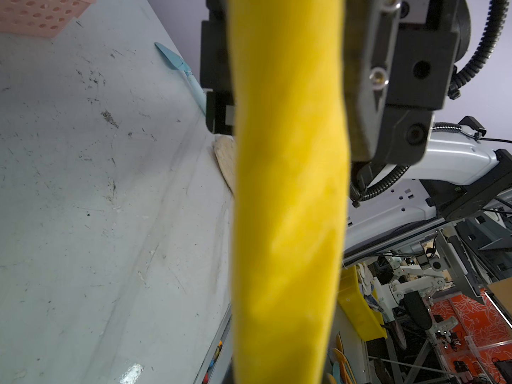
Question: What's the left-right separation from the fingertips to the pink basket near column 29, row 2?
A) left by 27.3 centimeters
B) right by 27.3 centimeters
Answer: A

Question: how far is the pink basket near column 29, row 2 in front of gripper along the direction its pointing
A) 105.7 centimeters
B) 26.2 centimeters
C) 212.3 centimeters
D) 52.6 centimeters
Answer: B

